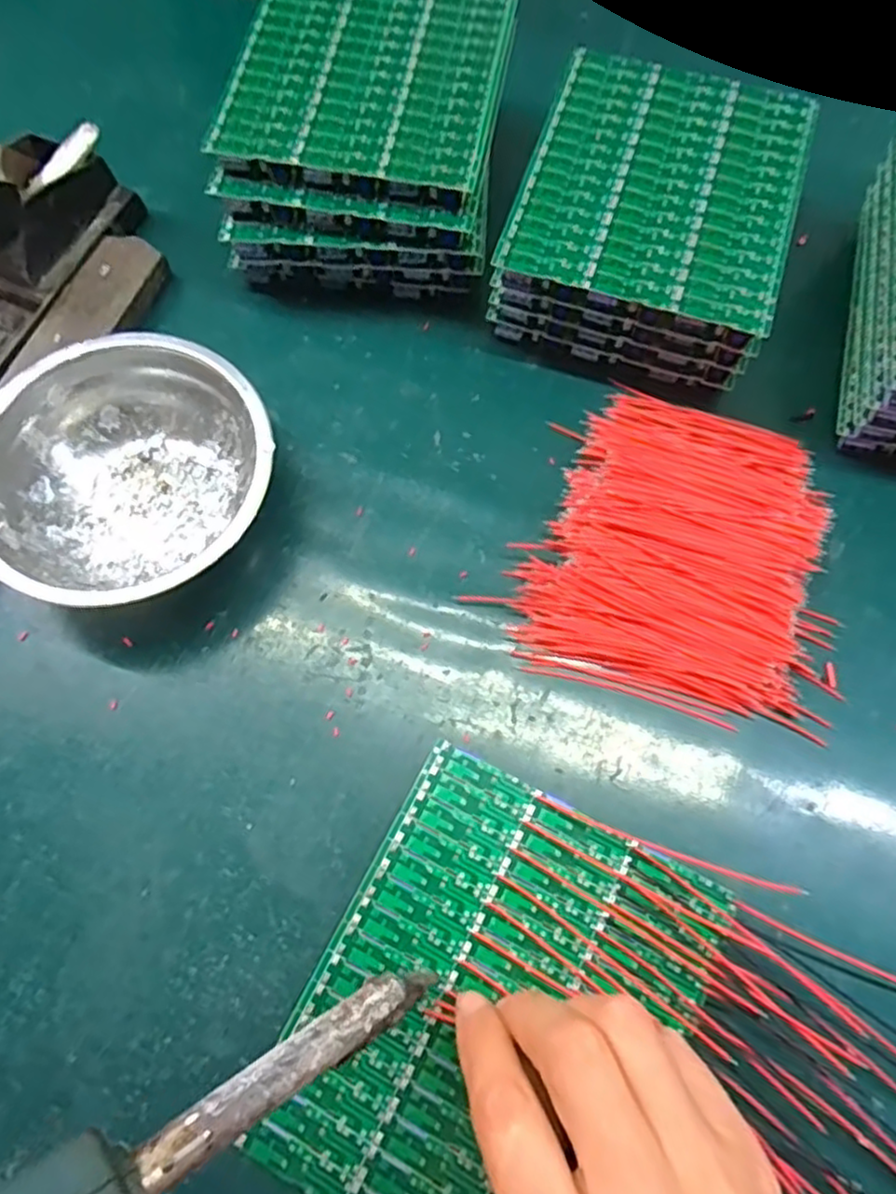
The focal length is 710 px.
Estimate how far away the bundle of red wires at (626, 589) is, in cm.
31.7
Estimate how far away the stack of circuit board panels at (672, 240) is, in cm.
35.5
